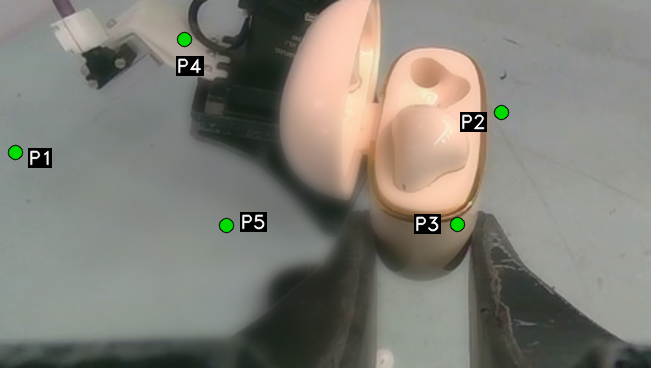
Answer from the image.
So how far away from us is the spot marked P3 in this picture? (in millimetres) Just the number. 116
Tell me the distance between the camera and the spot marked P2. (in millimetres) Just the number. 493
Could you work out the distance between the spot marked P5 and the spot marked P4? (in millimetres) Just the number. 167
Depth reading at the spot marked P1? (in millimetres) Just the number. 566
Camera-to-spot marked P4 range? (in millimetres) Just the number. 345
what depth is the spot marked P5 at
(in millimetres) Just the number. 475
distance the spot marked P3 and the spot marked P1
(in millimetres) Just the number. 527
